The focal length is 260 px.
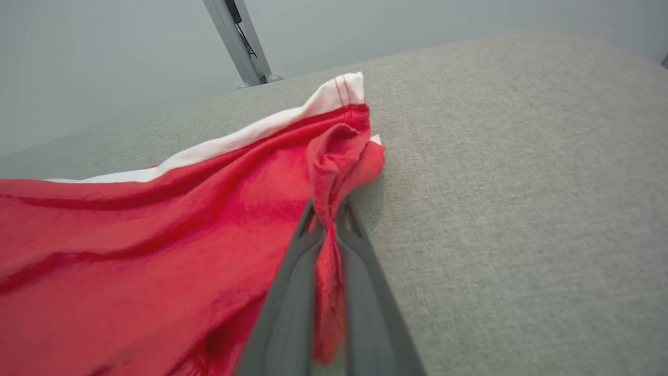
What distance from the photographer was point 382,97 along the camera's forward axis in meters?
0.222

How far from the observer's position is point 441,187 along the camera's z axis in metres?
0.148

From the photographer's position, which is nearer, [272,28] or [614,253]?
[614,253]

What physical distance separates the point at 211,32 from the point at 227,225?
523 millimetres

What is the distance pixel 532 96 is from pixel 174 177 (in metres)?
0.257

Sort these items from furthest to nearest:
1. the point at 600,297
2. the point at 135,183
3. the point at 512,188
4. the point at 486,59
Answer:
the point at 486,59, the point at 135,183, the point at 512,188, the point at 600,297

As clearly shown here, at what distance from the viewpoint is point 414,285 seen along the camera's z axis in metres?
0.117

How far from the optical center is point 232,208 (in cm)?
14.5

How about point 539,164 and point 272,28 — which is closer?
point 539,164

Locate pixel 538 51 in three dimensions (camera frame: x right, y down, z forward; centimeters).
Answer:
(19.0, -12.3, 22.7)

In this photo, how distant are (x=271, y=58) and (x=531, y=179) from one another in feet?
1.819

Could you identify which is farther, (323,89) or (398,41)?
(398,41)

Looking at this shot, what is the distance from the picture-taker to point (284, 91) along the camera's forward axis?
27.5cm

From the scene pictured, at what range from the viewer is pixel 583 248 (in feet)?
0.367

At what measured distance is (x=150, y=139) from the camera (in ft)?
0.851

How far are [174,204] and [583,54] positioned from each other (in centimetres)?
34.7

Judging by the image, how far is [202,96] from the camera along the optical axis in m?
0.602

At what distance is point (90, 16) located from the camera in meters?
0.464

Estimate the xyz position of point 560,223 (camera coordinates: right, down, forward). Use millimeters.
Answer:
(112, 19, 121)

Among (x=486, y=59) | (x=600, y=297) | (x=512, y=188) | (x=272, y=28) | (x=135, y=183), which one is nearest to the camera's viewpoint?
(x=600, y=297)

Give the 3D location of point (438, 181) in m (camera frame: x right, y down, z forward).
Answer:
(0.062, -0.002, 0.151)

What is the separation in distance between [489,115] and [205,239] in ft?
0.664

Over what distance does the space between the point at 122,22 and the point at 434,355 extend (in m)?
0.705
